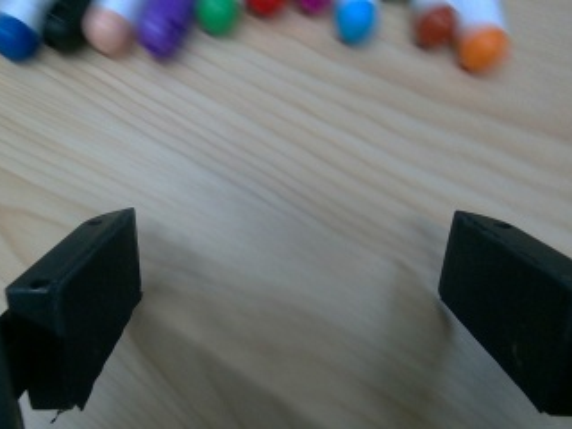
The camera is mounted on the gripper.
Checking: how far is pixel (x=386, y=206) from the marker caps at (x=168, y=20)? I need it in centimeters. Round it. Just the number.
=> 10
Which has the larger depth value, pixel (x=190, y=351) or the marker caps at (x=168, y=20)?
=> marker caps at (x=168, y=20)
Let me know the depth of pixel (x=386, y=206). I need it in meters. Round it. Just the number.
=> 0.12
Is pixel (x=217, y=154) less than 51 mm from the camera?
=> No.
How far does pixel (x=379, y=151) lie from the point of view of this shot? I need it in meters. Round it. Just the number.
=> 0.13
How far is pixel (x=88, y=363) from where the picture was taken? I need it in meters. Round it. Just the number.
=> 0.07
